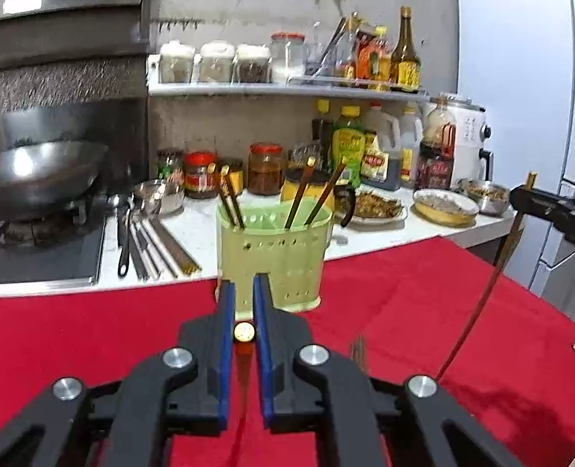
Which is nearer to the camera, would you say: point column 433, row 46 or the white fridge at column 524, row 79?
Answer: The white fridge at column 524, row 79
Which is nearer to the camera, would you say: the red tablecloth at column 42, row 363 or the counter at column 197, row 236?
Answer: The red tablecloth
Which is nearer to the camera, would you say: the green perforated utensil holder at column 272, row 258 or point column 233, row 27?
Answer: The green perforated utensil holder at column 272, row 258
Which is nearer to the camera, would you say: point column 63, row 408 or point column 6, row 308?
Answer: Point column 63, row 408
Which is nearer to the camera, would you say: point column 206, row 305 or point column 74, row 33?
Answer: Point column 206, row 305
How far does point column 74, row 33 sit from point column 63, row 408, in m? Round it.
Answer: 0.84 m
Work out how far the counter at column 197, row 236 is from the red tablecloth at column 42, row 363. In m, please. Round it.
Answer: 0.40 m
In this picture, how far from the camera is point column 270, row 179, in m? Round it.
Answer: 0.89 m
